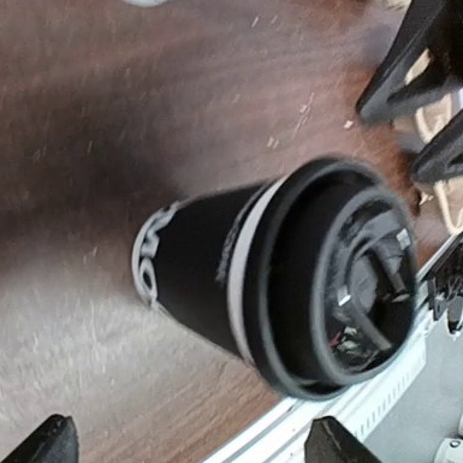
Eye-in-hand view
In the wrist camera image, the vertical offset of the cup @ (x=291, y=268) from the gripper's pointing line is 27 millimeters up.
The side-to-side move that centers the gripper on the cup @ (x=291, y=268) is 29 millimeters to the right.
The gripper's remaining advance to be level with the cup @ (x=291, y=268) is 41 millimeters.
